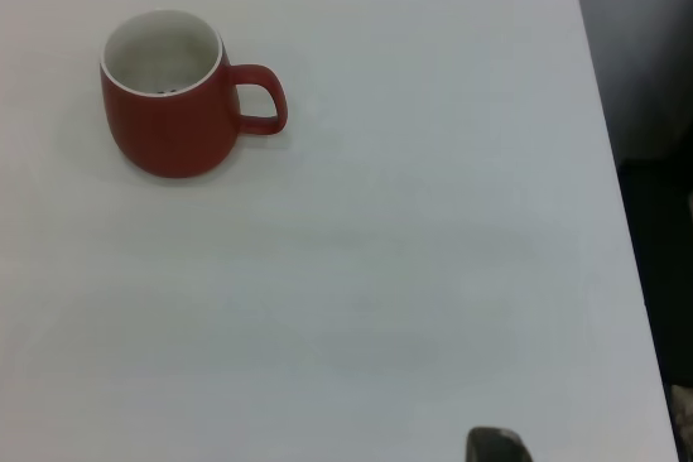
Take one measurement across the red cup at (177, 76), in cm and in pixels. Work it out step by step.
True size ≈ 11.3 cm
Edge pixels: (143, 14), (223, 158)
Size in the image = √((223 - 143)² + (158 - 14)²) = 165 px
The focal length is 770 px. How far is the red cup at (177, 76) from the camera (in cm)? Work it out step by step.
Depth = focal length × true size / size in the image = 770 × 11.3 / 165 = 52.7 cm
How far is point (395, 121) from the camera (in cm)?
60.2
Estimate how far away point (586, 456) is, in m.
0.479
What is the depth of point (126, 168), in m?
0.574
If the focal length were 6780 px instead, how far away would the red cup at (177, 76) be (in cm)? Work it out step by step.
Depth = focal length × true size / size in the image = 6780 × 11.3 / 165 = 464.3 cm
